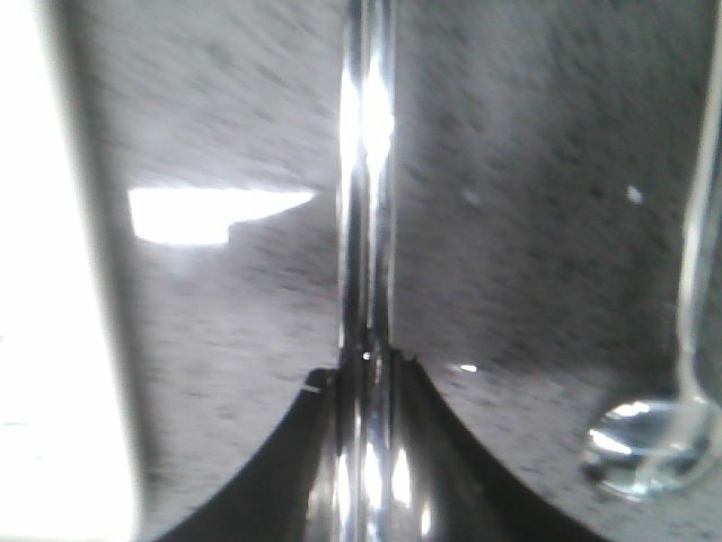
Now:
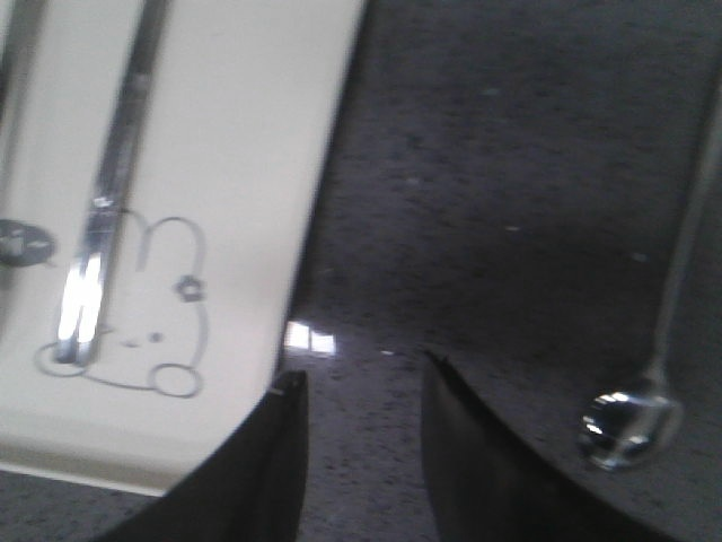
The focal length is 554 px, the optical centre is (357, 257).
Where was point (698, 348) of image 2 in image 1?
out of view
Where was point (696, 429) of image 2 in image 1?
out of view
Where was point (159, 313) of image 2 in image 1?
out of view
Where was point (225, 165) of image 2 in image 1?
out of view
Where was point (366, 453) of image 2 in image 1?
hidden
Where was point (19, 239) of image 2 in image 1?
out of view
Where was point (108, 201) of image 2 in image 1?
out of view
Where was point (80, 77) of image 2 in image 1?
out of view
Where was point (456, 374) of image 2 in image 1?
on the gripper
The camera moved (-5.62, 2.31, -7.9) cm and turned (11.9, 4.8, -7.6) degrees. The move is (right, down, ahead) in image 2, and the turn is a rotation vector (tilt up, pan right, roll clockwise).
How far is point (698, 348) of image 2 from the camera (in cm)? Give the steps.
Same point in image 1: out of view, so can't triangulate
Depth ≈ 22.5 cm
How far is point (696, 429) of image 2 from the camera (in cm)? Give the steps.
Same point in image 1: out of view, so can't triangulate
Depth ≈ 22.8 cm
